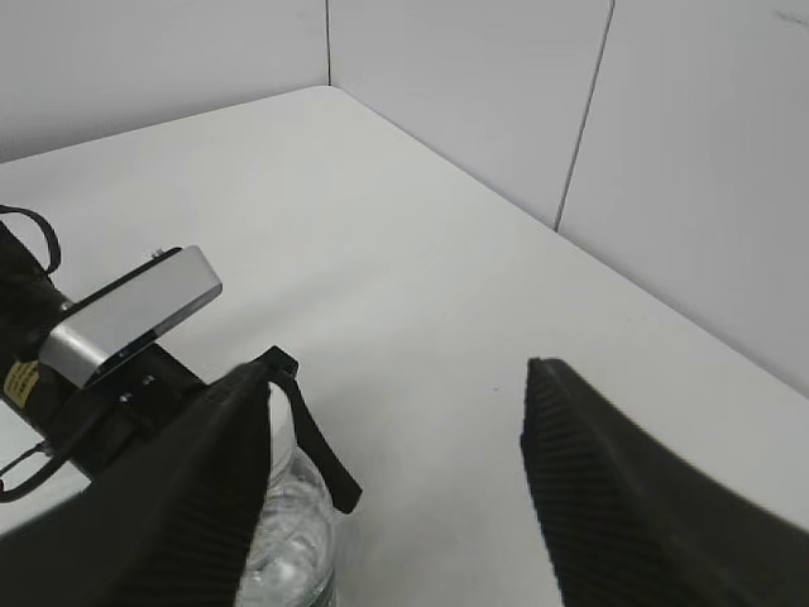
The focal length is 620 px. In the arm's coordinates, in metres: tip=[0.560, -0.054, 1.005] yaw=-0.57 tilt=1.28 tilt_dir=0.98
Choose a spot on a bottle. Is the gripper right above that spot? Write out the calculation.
Bottle: pixel (297, 533)
Spot straight below the gripper: below the picture
Gap right in the picture ≈ -0.028 m
Gap up in the picture ≈ 0.040 m
Picture right, in the arm's axes = (cos(yaw), sin(yaw)) = (cos(-0.57), sin(-0.57)) = (0.842, -0.540)
Picture up, in the arm's axes = (-sin(yaw), cos(yaw)) = (0.540, 0.842)
Move = gap right × picture right + gap up × picture up = -0.028 × (0.842, -0.540) + 0.040 × (0.540, 0.842) = (-0.002, 0.049) m
Target = tip + move = (0.560, -0.054) + (-0.002, 0.049) = (0.558, -0.005) m
Distance to move = √((-0.002)² + 0.049²) = 0.049 m
Lined up (within 0.02 m)? 0.049 ≥ 0.02, so no
